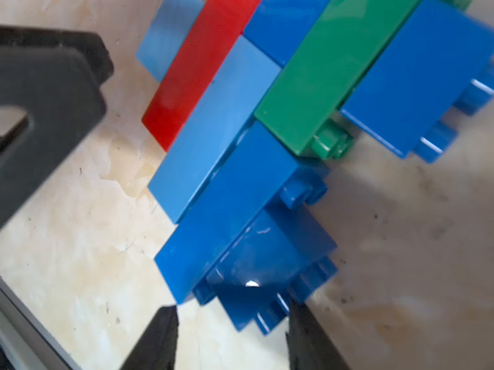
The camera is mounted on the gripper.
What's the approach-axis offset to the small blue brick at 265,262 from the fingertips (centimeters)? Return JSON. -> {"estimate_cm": 0.8}
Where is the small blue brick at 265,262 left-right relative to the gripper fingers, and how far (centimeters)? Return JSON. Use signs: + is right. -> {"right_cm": 1.1}
